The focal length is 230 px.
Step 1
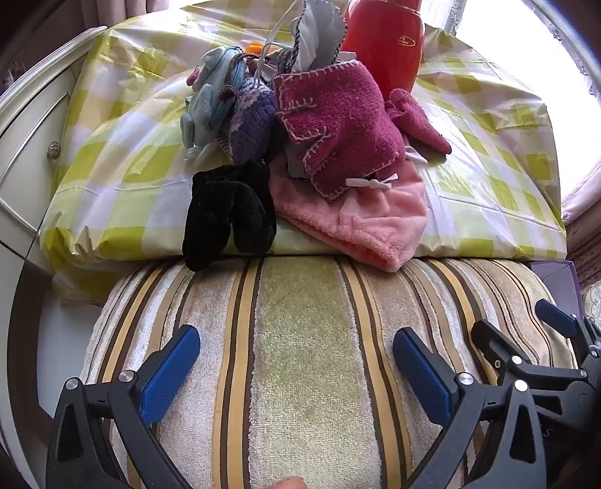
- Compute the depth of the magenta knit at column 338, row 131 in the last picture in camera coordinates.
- 13.9 cm.
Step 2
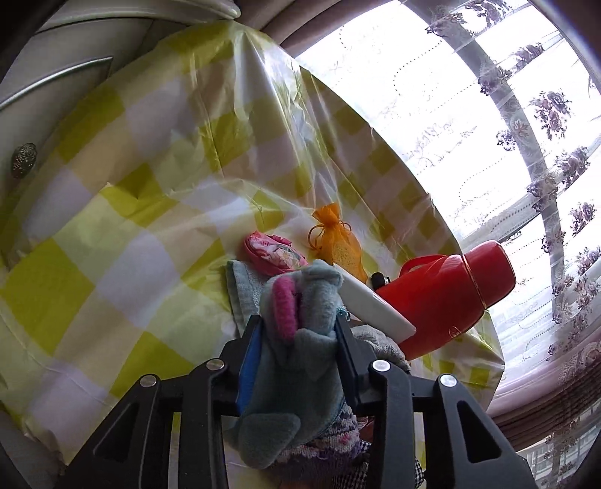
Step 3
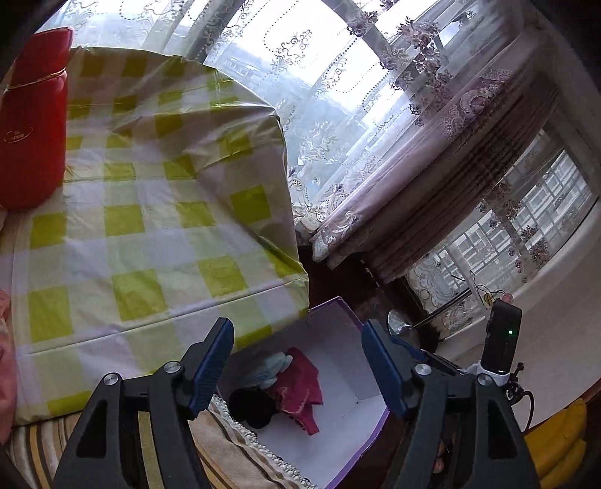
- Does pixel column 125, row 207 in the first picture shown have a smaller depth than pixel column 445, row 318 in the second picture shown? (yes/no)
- Yes.
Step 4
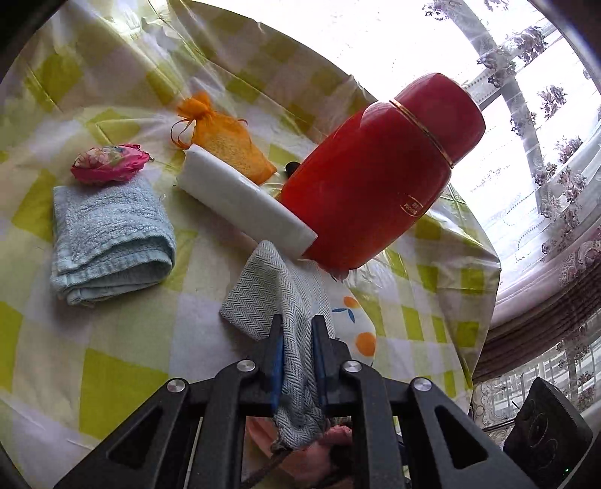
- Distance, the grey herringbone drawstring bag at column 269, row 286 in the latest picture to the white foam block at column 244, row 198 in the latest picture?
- 8.0 cm.
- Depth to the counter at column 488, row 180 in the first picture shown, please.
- 22.2 cm.
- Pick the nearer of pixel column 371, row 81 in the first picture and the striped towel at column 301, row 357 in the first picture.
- The striped towel at column 301, row 357 in the first picture.
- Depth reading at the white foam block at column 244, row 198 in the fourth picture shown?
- 17.8 cm.
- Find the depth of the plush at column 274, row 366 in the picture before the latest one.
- 33.5 cm.
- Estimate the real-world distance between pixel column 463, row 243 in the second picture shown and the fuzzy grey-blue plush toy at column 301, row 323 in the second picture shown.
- 69.1 cm.
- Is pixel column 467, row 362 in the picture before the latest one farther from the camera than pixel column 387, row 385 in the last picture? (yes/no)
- Yes.
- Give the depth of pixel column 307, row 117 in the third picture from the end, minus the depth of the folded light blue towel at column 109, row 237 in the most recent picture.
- 25.6 cm.
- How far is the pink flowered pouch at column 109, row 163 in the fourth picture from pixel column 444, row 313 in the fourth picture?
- 55.6 cm.
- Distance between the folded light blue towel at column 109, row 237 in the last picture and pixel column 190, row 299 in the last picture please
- 7.1 cm.
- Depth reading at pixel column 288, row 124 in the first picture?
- 13.3 cm.
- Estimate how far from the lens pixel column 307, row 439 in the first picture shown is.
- 8.1 cm.
